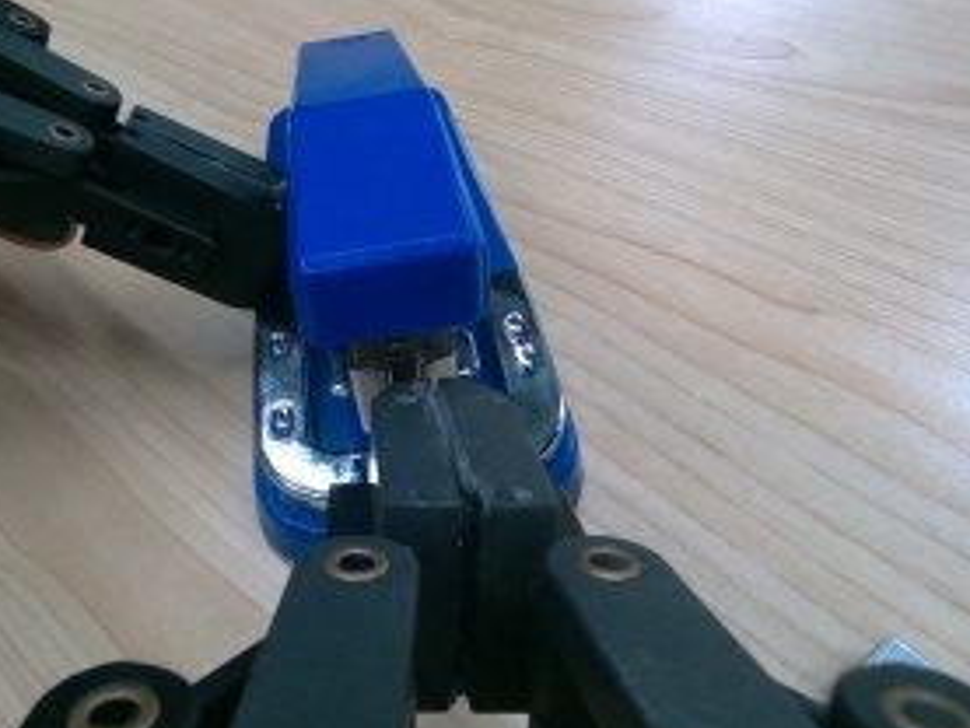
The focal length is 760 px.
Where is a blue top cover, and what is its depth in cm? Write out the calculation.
Pixel: (386, 239)
Edges: (290, 200), (459, 172)
Apparent size = √((459 − 290)² + (200 − 172)²) = 171 px
True size ≈ 2.0 cm
Distance = focal length × true size ÷ apparent size = 760 × 2.0 ÷ 171 = 8.9 cm
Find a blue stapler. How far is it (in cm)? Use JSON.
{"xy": [407, 309], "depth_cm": 8.6}
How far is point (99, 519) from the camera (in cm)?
14.4
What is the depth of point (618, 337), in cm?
15.7
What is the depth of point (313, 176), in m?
0.091
